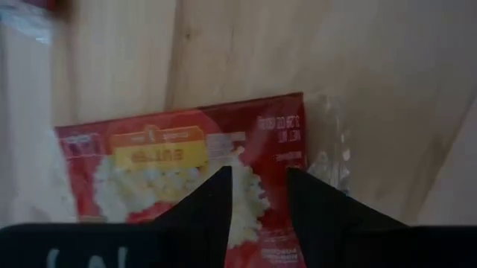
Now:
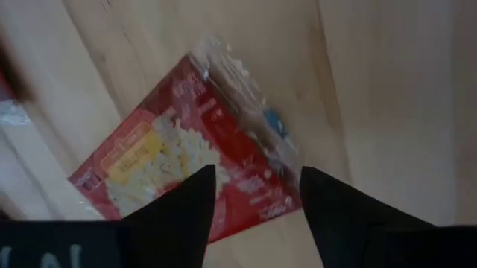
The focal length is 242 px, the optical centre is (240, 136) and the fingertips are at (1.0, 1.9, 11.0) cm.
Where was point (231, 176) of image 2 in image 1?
[262, 237]
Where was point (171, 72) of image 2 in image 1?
[269, 99]
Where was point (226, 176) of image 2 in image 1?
[256, 235]
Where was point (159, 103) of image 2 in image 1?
[233, 121]
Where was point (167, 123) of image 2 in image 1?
[227, 144]
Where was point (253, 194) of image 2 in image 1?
[274, 264]
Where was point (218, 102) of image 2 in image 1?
[302, 158]
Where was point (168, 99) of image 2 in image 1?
[247, 124]
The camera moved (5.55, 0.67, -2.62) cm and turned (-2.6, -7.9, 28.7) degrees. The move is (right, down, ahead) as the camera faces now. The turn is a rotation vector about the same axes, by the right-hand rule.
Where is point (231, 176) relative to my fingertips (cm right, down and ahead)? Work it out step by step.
Same point in image 1: (262, 237)
Lens distortion: small
With the camera's turn undone = (262, 237) rotated by (2.6, 7.9, -28.7) degrees = (339, 197)
Shift in x = 339 - 231 = 108 px
Pixels from centre = 339 - 240 = 99 px
Depth = (focal length * move right - pixels from centre * move ahead) / shift = (242 * 5.55 - 99 * (-2.62)) / 108 = (1343.1 - (-259.38)) / 108 = 1602.48 / 108 = 14.8 cm
Right of the camera = (x - centre x) * depth / focal length = (231 - 240) * 14.8 / 242 = -0.6 cm
Down from the camera = (y - centre y) * depth / focal length = (176 - 136) * 14.8 / 242 = 2.4 cm
From the fingertips = (right, down, depth) - fingertips = (-0.6, 2.4, 14.8) - (1.0, 1.9, 11.0) = (-1.6, 0.5, 3.8) cm
Between the fingers? no
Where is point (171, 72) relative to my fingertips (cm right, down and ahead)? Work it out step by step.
Same point in image 1: (269, 99)
Lens distortion: small
With the camera's turn undone = (269, 99) rotated by (2.6, 7.9, -28.7) degrees = (278, 69)
Shift in x = 278 - 171 = 107 px
Pixels from centre = 278 - 240 = 38 px
Depth = (focal length * move right - pixels from centre * move ahead) / shift = (242 * 5.55 - 38 * (-2.62)) / 107 = (1343.1 - (-99.56)) / 107 = 1442.66 / 107 = 13.5 cm
Right of the camera = (x - centre x) * depth / focal length = (171 - 240) * 13.5 / 242 = -3.8 cm
Down from the camera = (y - centre y) * depth / focal length = (72 - 136) * 13.5 / 242 = -3.6 cm
From the fingertips = (right, down, depth) - fingertips = (-3.8, -3.6, 13.5) - (1.0, 1.9, 11.0) = (-4.8, -5.5, 2.5) cm
Between the fingers? no
